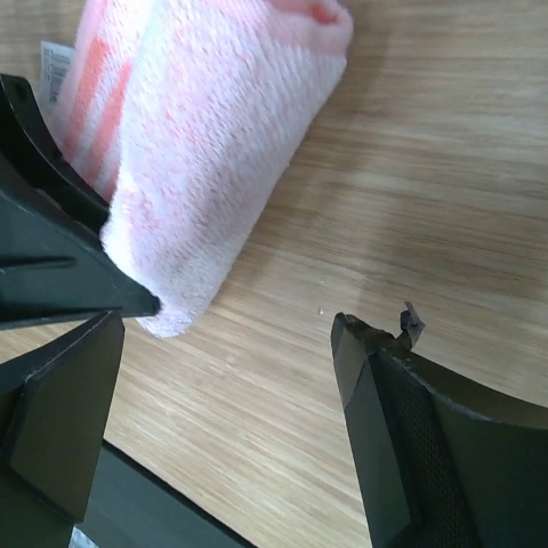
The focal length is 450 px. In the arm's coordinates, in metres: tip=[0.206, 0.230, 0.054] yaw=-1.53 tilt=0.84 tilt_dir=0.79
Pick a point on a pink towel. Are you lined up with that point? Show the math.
Pink towel: pixel (190, 102)
Going straight down, the gripper lands at: (286, 295)
Error right in the picture ~ -0.003 m
Error up in the picture ~ 0.069 m
Picture right, in the arm's axes = (cos(yaw), sin(yaw)) = (cos(-1.53), sin(-1.53)) = (0.041, -0.999)
Picture up, in the arm's axes = (-sin(yaw), cos(yaw)) = (0.999, 0.041)
Move = error right * picture right + error up * picture up = -0.003 * (0.041, -0.999) + 0.069 * (0.999, 0.041) = (0.069, 0.006) m
Goal = tip + move = (0.206, 0.230) + (0.069, 0.006) = (0.275, 0.236) m
Distance to move = sqrt(0.069**2 + 0.006**2) = 0.069 m
Lined up (within 0.02 m)? 0.069 >= 0.02, so no
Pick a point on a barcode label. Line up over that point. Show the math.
Barcode label: pixel (55, 56)
Going straight down, the gripper lands at: (286, 295)
Error right in the picture ~ -0.137 m
Error up in the picture ~ 0.099 m
Picture right, in the arm's axes = (cos(yaw), sin(yaw)) = (cos(-1.53), sin(-1.53)) = (0.041, -0.999)
Picture up, in the arm's axes = (-sin(yaw), cos(yaw)) = (0.999, 0.041)
Move = error right * picture right + error up * picture up = -0.137 * (0.041, -0.999) + 0.099 * (0.999, 0.041) = (0.093, 0.141) m
Goal = tip + move = (0.206, 0.230) + (0.093, 0.141) = (0.299, 0.371) m
Distance to move = sqrt(0.093**2 + 0.141**2) = 0.169 m
Lined up before the move (within 0.02 m)? 0.169 >= 0.02, so no
